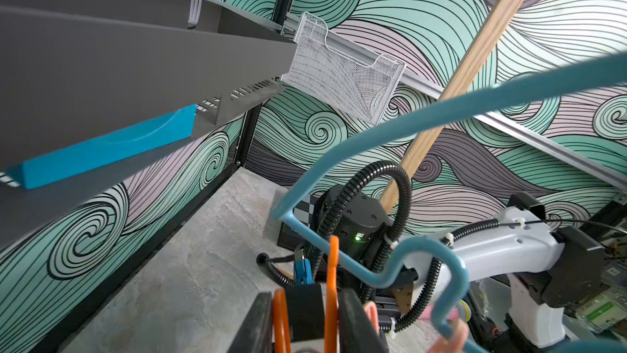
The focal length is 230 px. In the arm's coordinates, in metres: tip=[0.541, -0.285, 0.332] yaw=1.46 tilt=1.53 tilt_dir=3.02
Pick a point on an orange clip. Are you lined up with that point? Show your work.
Orange clip: at (332, 298)
Spot straight below the gripper: below the image
Offset right in the image ≈ 0.010 m
Offset up in the image ≈ -0.001 m
Image right, in the arm's axes = (cos(yaw), sin(yaw)) = (cos(1.46), sin(1.46)) = (0.111, 0.994)
Image up, in the arm's axes = (-sin(yaw), cos(yaw)) = (-0.994, 0.111)
Move = offset right * image right + offset up * image up = 0.010 * (0.111, 0.994) + (-0.001) * (-0.994, 0.111) = (0.002, 0.010) m
Goal = tip + move = (0.541, -0.285) + (0.002, 0.010) = (0.543, -0.275) m
Length of the move = sqrt(0.002^2 + 0.010^2) = 0.010 m
Lined up (within 0.02 m)? 0.010 < 0.02, so yes
